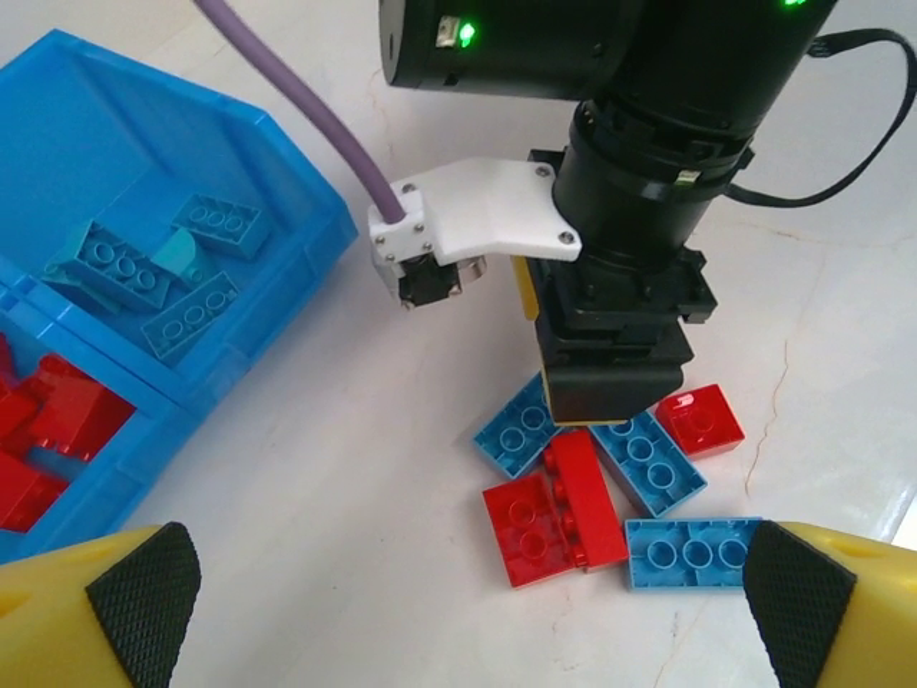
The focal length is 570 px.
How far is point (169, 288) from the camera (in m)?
0.389
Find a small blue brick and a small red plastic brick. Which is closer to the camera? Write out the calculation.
Small blue brick: at (677, 555), depth ≈ 25.9 cm
Small red plastic brick: at (698, 419), depth ≈ 28.6 cm
Compare the depths: 25.9 < 28.6
Answer: small blue brick
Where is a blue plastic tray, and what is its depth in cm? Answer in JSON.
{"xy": [112, 142], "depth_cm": 42.4}
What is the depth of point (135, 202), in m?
0.441
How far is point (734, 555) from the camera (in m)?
0.256
